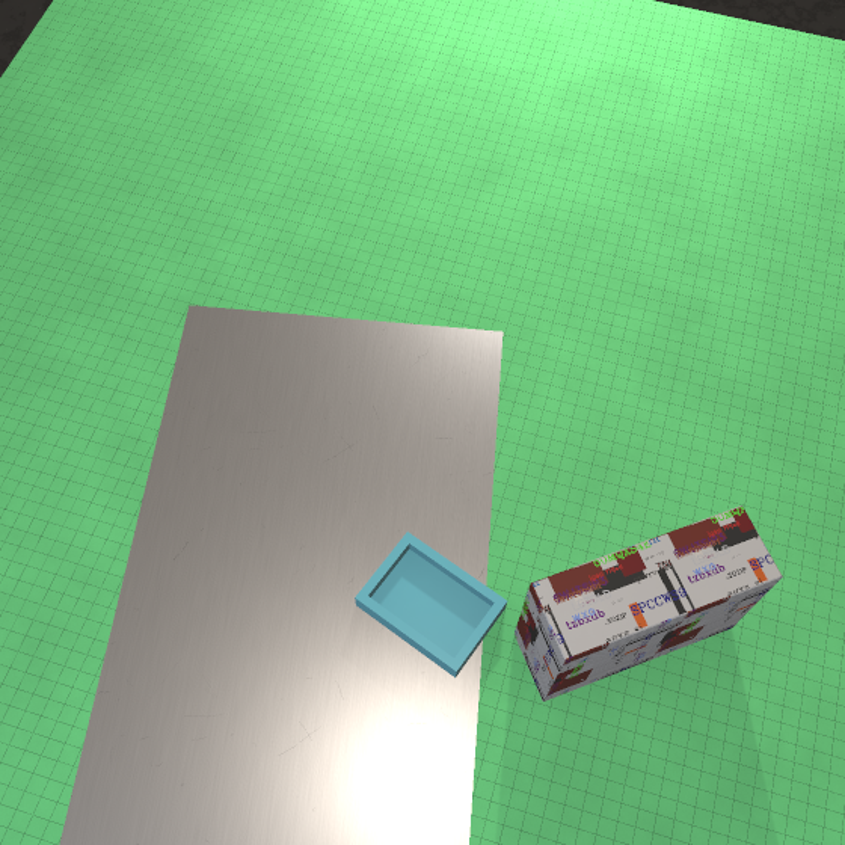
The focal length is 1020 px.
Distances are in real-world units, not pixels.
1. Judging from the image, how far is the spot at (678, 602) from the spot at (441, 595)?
19 cm
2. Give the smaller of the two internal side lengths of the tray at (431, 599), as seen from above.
5 cm
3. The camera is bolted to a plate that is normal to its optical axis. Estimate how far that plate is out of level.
28 degrees
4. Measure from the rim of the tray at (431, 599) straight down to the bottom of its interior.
1 cm
